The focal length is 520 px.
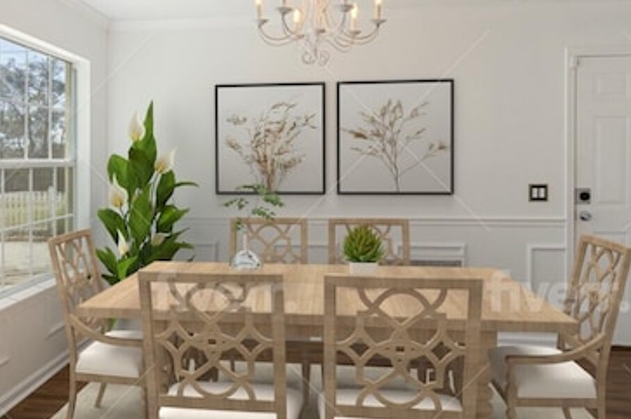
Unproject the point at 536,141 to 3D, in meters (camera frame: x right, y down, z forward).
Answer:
(1.58, -0.50, 3.86)

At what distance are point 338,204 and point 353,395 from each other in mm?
2156

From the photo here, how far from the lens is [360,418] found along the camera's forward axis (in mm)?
1857

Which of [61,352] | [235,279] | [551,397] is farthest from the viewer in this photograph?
[61,352]

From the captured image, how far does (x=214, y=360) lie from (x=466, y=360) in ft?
2.74

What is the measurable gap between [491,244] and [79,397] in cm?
292

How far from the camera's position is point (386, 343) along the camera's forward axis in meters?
1.76

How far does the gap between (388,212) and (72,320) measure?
233 cm

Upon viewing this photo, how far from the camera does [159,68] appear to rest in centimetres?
396

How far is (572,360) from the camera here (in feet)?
7.83

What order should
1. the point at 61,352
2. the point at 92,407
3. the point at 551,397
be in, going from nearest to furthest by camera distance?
1. the point at 551,397
2. the point at 92,407
3. the point at 61,352

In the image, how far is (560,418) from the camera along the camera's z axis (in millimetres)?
2924

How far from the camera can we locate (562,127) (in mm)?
3832

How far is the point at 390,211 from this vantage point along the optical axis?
3.94 meters

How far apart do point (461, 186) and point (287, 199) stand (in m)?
1.29

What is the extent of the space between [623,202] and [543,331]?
2.38 m

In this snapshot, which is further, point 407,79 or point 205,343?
point 407,79

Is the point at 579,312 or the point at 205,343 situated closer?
the point at 205,343

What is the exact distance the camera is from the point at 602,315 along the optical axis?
2.43 metres

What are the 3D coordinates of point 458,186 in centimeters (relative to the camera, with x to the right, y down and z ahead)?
(104, -18, 391)

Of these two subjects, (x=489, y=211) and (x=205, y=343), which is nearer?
(x=205, y=343)

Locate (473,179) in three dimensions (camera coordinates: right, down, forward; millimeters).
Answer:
(1150, -230, 3909)

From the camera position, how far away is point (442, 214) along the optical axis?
393 centimetres
